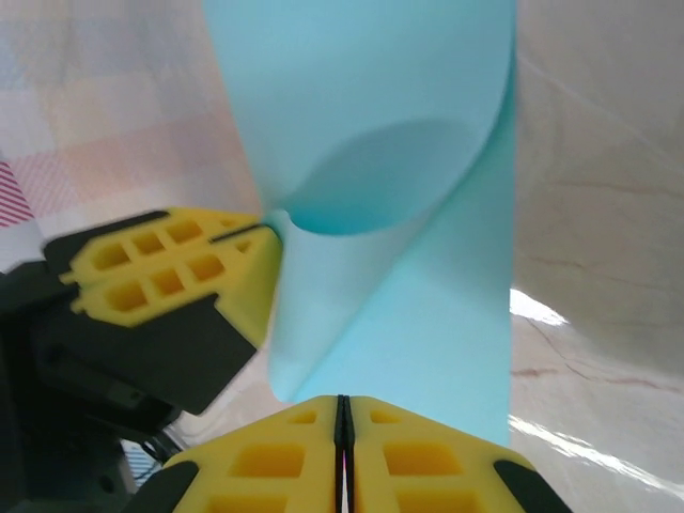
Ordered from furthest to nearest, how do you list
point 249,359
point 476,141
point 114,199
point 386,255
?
point 114,199, point 249,359, point 386,255, point 476,141

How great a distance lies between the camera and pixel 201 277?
0.133 meters

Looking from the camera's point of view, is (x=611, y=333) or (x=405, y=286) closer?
(x=611, y=333)

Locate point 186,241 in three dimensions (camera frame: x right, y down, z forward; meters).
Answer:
(-0.052, -0.006, 0.146)

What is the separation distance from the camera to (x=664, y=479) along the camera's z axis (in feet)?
0.293

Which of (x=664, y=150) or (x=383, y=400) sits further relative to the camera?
(x=383, y=400)

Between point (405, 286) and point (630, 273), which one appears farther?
point (405, 286)

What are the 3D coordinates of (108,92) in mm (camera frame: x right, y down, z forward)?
(-119, -86, 216)

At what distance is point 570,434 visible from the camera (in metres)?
0.101

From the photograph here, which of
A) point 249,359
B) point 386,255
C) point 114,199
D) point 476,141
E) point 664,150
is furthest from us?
point 114,199

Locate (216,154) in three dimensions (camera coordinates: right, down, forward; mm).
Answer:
(-47, -41, 165)

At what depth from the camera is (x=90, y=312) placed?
0.372ft

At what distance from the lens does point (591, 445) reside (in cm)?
9.9

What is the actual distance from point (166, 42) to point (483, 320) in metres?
0.150

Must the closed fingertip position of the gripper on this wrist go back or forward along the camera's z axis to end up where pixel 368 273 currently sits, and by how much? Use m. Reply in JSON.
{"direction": "forward", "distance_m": 0.034}

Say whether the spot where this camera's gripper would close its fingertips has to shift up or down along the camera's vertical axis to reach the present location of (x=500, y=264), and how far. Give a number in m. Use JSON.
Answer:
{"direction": "up", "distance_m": 0.034}

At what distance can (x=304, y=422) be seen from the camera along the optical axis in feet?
0.250

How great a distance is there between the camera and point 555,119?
0.076 meters

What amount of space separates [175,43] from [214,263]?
3.38 inches

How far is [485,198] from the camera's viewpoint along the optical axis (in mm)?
92

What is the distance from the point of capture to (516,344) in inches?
4.01

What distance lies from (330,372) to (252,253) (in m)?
0.064

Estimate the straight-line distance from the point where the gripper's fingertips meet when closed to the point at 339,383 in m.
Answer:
0.079

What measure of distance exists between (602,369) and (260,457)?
73 mm

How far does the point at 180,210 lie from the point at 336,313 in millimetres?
66

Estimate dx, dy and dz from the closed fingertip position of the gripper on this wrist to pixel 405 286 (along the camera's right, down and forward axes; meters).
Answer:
(0.018, -0.027, 0.028)

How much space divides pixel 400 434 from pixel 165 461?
0.547m
